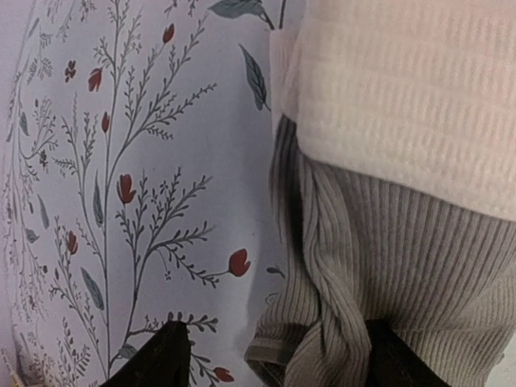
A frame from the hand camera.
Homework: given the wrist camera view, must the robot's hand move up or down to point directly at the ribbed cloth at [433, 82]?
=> Up.
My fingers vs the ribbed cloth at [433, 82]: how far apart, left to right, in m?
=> 0.023 m right.
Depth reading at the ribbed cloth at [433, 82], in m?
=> Approx. 0.043 m.
